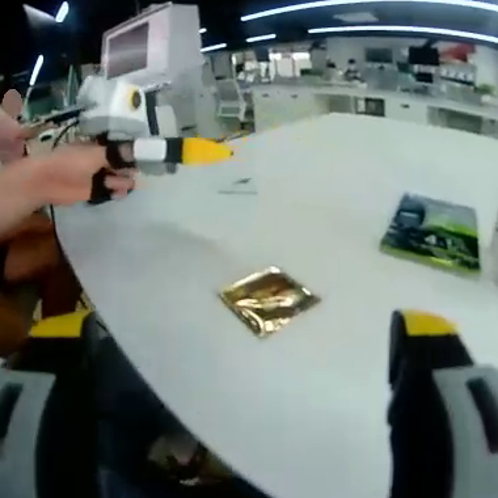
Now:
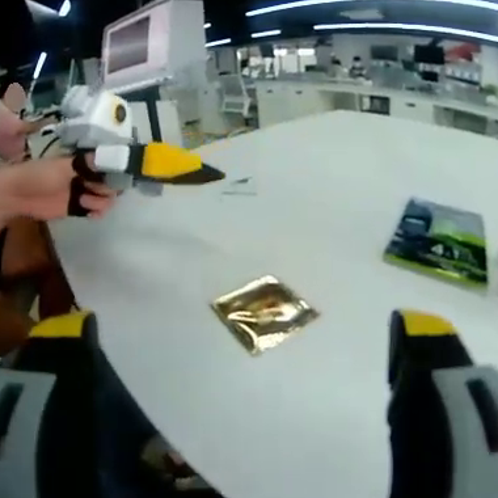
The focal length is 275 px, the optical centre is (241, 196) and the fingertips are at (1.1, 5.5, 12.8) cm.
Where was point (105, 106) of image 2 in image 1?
[122, 95]
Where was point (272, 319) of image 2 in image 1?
[277, 305]
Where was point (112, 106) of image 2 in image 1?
[128, 94]
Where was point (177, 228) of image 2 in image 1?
[182, 224]
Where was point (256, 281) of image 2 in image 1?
[259, 271]
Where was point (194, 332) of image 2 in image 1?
[202, 319]
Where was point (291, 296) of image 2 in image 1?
[294, 284]
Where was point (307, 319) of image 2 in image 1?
[309, 304]
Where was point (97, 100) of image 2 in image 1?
[114, 89]
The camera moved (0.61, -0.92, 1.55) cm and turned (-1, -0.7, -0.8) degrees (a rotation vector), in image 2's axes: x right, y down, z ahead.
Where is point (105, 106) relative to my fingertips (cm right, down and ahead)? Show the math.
In image 1: (122, 95)
Lens distortion: too large to triangulate
Depth ≈ 25.8 cm
Right of the camera ≈ -14.6 cm
Down from the camera ≈ -9.7 cm
From the fingertips = (right, down, depth) − fingertips = (-14.6, -9.7, 25.8) − (1.1, 5.5, 12.8) = (-15.7, -15.2, 13.0) cm
Would the fingertips close on that exact spot? no
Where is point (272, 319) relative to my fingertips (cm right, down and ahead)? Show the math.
In image 1: (277, 305)
Lens distortion: too large to triangulate
Depth ≈ 19.2 cm
Right of the camera ≈ 2.3 cm
Down from the camera ≈ 9.3 cm
From the fingertips = (right, down, depth) − fingertips = (2.3, 9.3, 19.2) − (1.1, 5.5, 12.8) = (1.2, 3.8, 6.4) cm
Would the fingertips close on that exact spot? no
